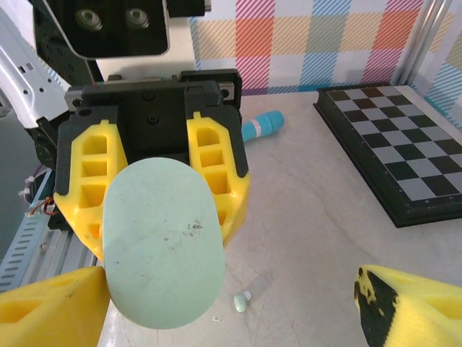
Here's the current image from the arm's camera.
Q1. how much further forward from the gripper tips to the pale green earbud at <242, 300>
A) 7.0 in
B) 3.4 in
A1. A

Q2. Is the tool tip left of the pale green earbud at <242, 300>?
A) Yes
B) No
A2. A

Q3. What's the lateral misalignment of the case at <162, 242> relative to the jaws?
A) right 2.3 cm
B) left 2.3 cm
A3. B

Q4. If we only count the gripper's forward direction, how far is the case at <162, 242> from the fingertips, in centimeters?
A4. 0.6 cm

